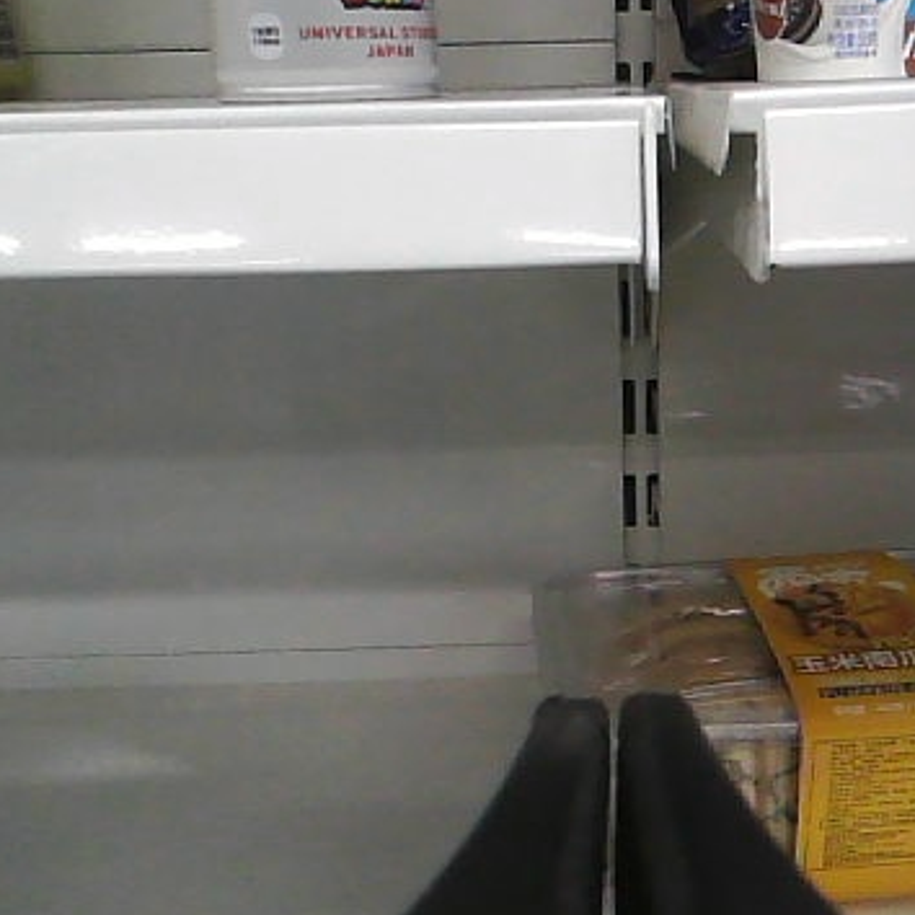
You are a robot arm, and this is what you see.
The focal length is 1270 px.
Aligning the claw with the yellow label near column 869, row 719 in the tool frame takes 3.5 in right and 6.4 in down.
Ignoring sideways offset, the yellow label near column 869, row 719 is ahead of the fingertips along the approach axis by 10.7 in.
